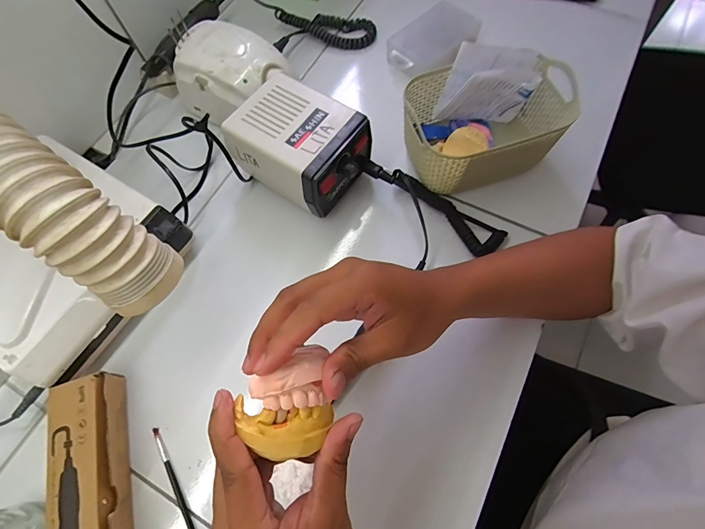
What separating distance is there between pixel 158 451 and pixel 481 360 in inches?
12.85

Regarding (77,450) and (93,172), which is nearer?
(77,450)

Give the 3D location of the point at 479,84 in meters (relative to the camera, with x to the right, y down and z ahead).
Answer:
(0.131, -0.185, 0.377)

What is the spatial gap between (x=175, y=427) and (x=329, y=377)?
23.2 centimetres

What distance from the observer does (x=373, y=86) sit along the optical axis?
537 mm

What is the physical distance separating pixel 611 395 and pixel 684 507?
0.365 metres

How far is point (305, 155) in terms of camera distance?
0.359 metres

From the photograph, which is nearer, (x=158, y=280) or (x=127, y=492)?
(x=158, y=280)

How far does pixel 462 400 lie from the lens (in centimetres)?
37.8

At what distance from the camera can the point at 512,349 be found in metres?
0.381

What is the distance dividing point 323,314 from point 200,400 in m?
0.241

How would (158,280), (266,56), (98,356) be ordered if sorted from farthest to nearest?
(266,56)
(98,356)
(158,280)

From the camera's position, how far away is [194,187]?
17.78 inches

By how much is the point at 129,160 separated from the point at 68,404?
0.300 m

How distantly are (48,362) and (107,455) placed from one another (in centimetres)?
9.9

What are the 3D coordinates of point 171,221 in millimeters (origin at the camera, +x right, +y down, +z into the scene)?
(-184, -44, 373)

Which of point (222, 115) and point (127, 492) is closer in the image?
point (127, 492)

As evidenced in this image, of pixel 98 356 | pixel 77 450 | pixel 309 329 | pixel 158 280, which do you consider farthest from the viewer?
pixel 98 356

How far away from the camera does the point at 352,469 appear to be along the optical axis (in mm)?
351

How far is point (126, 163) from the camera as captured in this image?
472 millimetres

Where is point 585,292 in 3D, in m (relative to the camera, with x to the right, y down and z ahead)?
(0.199, 0.024, 0.313)

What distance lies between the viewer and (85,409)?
1.059 feet

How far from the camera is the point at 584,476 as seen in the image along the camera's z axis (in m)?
0.350
